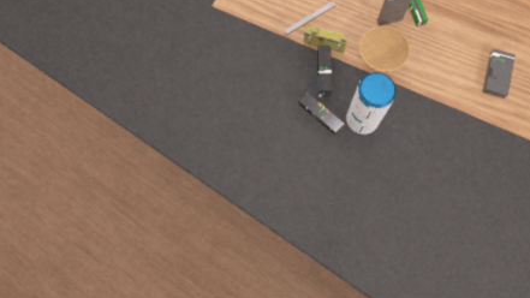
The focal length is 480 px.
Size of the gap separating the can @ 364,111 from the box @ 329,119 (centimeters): 0.7 cm
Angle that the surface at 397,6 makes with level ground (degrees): 90 degrees
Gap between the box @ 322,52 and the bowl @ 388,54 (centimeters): 4.8 cm
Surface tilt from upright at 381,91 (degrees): 90 degrees
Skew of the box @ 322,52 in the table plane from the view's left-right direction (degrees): 89 degrees
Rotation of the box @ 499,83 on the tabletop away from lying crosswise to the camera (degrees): 72 degrees
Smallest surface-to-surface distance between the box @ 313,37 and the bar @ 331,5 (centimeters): 1.9 cm
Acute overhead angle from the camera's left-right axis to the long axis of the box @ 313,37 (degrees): 17 degrees
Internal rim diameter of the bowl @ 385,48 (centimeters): 7.9 cm
